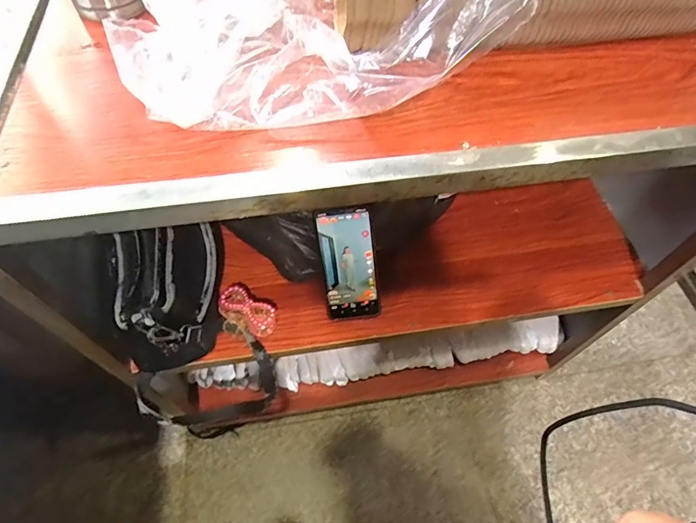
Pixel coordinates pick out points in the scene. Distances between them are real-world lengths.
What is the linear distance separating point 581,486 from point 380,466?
43.9 centimetres

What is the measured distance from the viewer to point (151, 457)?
36.02 inches

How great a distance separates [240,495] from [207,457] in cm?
10.6

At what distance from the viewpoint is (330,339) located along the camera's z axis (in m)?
0.616

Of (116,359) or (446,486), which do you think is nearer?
(116,359)

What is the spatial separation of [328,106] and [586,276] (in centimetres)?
51.1

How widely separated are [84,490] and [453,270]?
0.855m

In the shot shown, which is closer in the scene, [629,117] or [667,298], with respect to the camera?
[629,117]

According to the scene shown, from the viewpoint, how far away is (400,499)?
0.871 meters

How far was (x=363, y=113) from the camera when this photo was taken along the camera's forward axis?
0.384m

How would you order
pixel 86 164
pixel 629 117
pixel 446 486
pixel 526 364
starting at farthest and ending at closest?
pixel 526 364 → pixel 446 486 → pixel 629 117 → pixel 86 164

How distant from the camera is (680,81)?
42.9 centimetres

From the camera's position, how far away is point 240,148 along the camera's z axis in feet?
1.205

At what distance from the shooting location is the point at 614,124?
39.9 cm

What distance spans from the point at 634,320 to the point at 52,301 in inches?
49.06

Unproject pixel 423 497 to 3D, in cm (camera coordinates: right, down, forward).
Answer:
(15.3, 47.9, 87.9)

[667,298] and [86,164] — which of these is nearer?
[86,164]

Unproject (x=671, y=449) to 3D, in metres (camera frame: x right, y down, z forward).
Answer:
(0.719, 0.418, 0.963)

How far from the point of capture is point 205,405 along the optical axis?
88.8 cm

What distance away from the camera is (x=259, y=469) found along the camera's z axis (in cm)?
90.4

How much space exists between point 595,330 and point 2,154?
0.986 meters

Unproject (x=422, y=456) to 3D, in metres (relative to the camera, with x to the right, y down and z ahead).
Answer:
(0.166, 0.432, 0.958)

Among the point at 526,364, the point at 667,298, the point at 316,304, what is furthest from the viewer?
the point at 667,298
